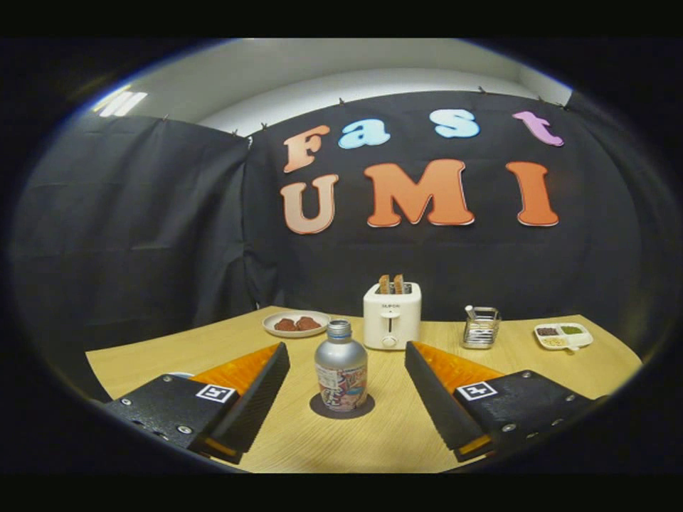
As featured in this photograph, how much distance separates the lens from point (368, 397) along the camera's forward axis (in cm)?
30.3

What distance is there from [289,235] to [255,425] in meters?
0.99

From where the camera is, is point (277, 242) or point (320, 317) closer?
point (320, 317)

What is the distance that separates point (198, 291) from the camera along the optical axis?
86.5 centimetres

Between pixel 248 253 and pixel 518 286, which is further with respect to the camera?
pixel 248 253

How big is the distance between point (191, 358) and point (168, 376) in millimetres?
501

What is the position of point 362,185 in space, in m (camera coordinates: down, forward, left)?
(-0.308, 0.844, -0.079)

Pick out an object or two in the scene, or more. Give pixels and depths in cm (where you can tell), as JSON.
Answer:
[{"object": "silver bottle", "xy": [340, 368], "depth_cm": 24.0}, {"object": "wooden table", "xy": [376, 441]}, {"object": "dark round coaster", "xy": [343, 414], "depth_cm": 26.3}, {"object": "cup", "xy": [182, 375]}, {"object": "white toaster", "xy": [392, 314], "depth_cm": 46.7}, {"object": "small divided dish", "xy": [563, 336]}]

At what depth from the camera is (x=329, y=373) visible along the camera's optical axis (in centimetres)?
24.5

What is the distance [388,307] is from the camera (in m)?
0.48

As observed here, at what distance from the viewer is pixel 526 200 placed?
57.9 cm

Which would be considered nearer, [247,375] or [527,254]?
[247,375]

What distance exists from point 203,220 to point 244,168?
1.319 feet

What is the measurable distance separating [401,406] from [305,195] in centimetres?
91.9

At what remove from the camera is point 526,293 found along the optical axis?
607 millimetres

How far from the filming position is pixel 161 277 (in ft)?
2.36

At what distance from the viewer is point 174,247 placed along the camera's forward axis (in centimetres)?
77.9

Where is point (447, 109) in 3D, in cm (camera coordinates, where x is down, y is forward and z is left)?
(-65.4, 65.0, -40.6)
